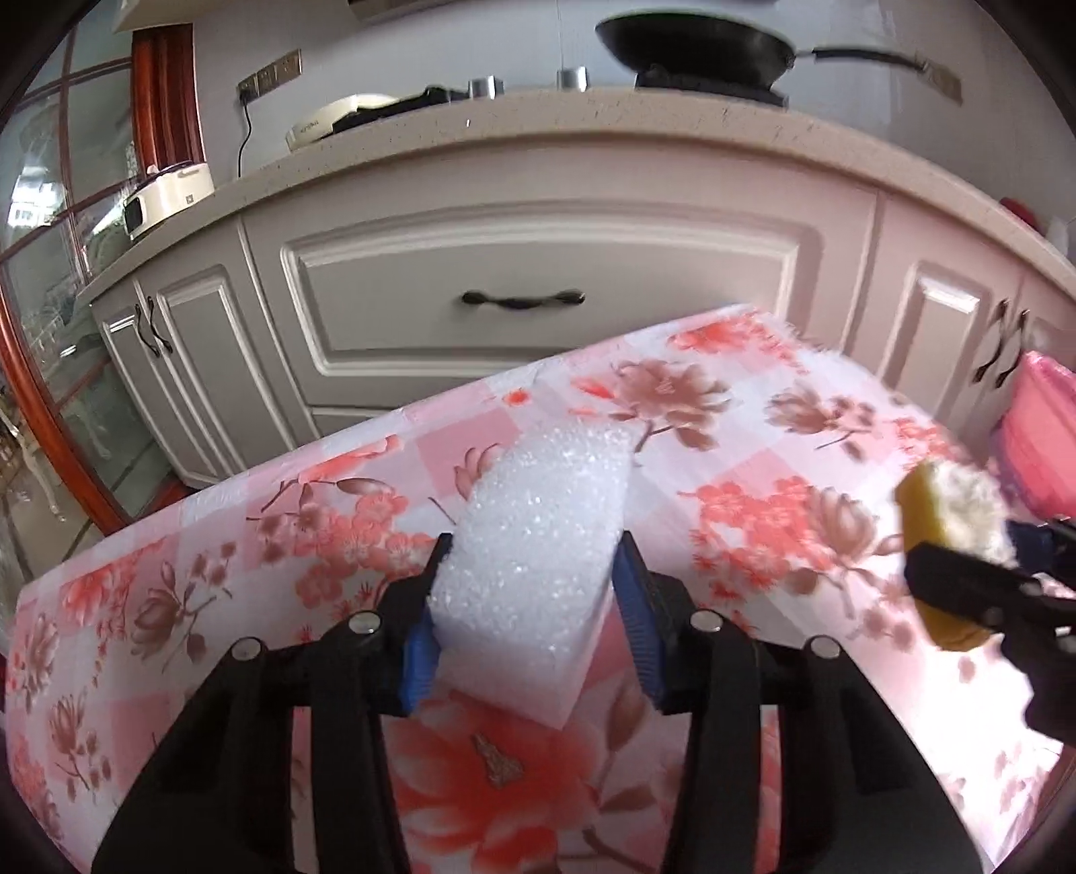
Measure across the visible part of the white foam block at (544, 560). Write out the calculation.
Actual span ≈ 4.2 cm
Endpoints: (456, 530), (608, 583)
Span in the image = √((608 - 456)² + (583 - 530)²) = 161 px
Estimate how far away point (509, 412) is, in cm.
24.9
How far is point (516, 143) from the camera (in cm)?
30.1
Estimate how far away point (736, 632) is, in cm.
7.3
